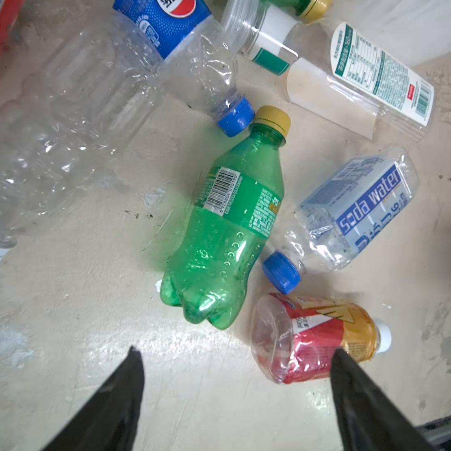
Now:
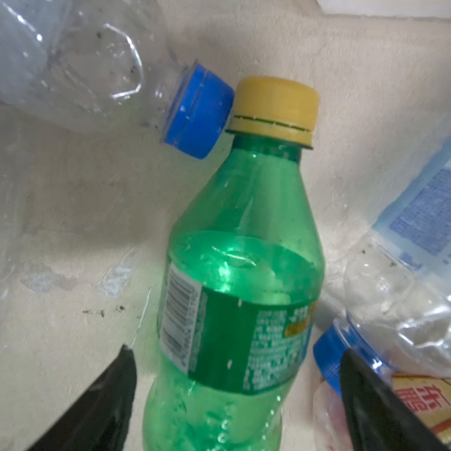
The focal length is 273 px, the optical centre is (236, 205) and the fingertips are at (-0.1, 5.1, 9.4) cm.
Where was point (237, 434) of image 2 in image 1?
[235, 263]
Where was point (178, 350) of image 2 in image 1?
[219, 205]
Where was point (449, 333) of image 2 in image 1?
[330, 238]
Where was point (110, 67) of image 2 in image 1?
[219, 78]
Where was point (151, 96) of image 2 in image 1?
[225, 99]
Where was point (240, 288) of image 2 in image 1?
[256, 177]
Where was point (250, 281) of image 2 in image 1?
[259, 178]
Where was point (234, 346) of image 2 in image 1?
[249, 202]
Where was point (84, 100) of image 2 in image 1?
[206, 84]
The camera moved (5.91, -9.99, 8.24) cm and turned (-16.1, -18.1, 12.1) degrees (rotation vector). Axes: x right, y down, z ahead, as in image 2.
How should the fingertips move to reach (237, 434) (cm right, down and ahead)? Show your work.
In image 1: (235, 263)
Lens distortion: small
Without the rotation = (235, 263) rotated by (16.1, 18.1, -12.1) degrees = (328, 176)
Shift in y = 176 - 434 = -258 px
Pixels from centre = 176 - 205 = -29 px
Depth = (focal length × move down - pixels from centre × move ahead) / shift = (273 × (-9.99) - (-29) × 8.24) / (-258) = (-2727.27 - (-238.96)) / (-258) = -2488.31 / (-258) = 9.6 cm
Right of the camera ≈ 0.0 cm
Down from the camera ≈ 7.6 cm
Offset = (right, down, depth) - fingertips = (0.0, 7.6, 9.6) - (-0.1, 5.1, 9.4) = (0.1, 2.5, 0.2) cm
If I closed now, would that point be between the fingertips? no
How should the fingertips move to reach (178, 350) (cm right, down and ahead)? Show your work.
In image 1: (219, 205)
Lens distortion: small
Without the rotation = (219, 205) rotated by (16.1, 18.1, -12.1) degrees = (300, 119)
Shift in y = 119 - 350 = -231 px
Pixels from centre = 119 - 205 = -86 px
Depth = (focal length × move down - pixels from centre × move ahead) / shift = (273 × (-9.99) - (-86) × 8.24) / (-231) = (-2727.27 - (-708.64)) / (-231) = -2018.63 / (-231) = 8.7 cm
Right of the camera ≈ -1.9 cm
Down from the camera ≈ 4.4 cm
Offset = (right, down, depth) - fingertips = (-1.9, 4.4, 8.7) - (-0.1, 5.1, 9.4) = (-1.8, -0.7, -0.7) cm
If I closed now, would that point be between the fingertips? yes
